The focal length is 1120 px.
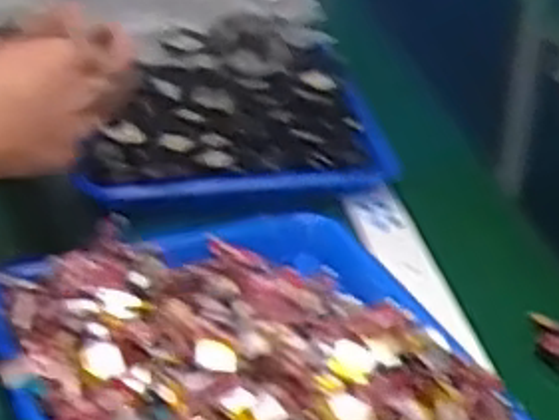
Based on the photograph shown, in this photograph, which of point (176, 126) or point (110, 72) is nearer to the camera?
point (110, 72)

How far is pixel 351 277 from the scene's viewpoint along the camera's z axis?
29.89 inches

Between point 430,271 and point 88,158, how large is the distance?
282 millimetres

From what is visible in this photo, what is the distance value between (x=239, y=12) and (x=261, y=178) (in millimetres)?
320

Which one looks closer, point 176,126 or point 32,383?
point 32,383

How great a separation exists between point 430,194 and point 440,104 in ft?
0.389

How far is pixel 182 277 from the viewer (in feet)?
2.243

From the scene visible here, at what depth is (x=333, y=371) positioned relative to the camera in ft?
1.974

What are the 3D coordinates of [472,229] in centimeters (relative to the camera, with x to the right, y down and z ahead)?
(25.4, 2.6, 147.0)

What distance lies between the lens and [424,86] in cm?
140.1

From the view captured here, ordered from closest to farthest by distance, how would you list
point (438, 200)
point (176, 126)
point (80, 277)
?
point (80, 277)
point (176, 126)
point (438, 200)

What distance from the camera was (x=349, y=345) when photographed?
0.613 metres

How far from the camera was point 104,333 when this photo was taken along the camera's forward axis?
0.640 m

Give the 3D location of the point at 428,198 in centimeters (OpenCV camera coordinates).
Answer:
(19.4, -1.6, 146.0)

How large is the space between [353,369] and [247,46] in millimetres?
486

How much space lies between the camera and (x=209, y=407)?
576mm

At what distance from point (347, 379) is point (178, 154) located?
0.341m

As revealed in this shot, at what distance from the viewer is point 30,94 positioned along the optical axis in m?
0.728

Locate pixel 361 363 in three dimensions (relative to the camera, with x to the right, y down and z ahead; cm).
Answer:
(4.4, 8.3, 60.5)

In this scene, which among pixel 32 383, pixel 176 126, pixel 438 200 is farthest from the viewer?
pixel 438 200

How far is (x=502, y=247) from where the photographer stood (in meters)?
1.468

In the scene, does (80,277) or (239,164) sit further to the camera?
(239,164)

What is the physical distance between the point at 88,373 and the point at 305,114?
0.364m
